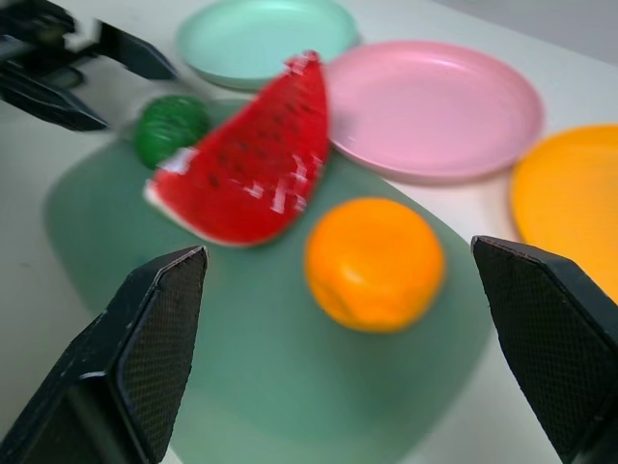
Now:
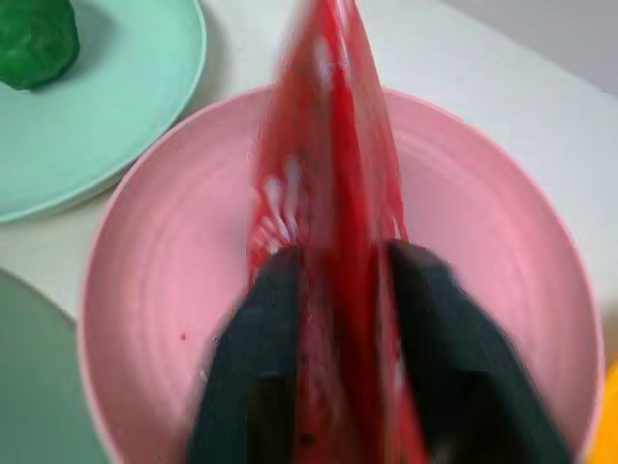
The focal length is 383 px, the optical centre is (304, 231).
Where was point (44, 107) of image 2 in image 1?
[270, 59]
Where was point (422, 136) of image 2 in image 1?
[460, 66]
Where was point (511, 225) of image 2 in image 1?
[508, 101]
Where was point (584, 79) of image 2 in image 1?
[584, 53]
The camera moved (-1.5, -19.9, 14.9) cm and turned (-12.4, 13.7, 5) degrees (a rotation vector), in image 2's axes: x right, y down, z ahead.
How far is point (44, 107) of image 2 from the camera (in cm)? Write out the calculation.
Same point in image 1: (270, 59)
Lens distortion: small
With the camera's turn undone = (270, 59) rotated by (12.4, -13.7, -5) degrees = (139, -60)
Disparity in y = -60 − 107 = -167 px
Pixels from centre = -60 − 231 = -291 px
Depth = (focal length × move down − pixels from centre × move ahead) / disparity = (383 × (-19.9) − (-291) × 14.9) / (-167) = (-7621.7 − (-4335.9)) / (-167) = -3285.8 / (-167) = 19.7 cm
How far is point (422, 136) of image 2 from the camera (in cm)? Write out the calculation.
Same point in image 1: (460, 66)
Lens distortion: small
With the camera's turn undone = (460, 66) rotated by (12.4, -13.7, -5) degrees = (354, -39)
Disparity in y = -39 − 136 = -175 px
Pixels from centre = -39 − 231 = -270 px
Depth = (focal length × move down − pixels from centre × move ahead) / disparity = (383 × (-19.9) − (-270) × 14.9) / (-175) = (-7621.7 − (-4023)) / (-175) = -3598.7 / (-175) = 20.6 cm
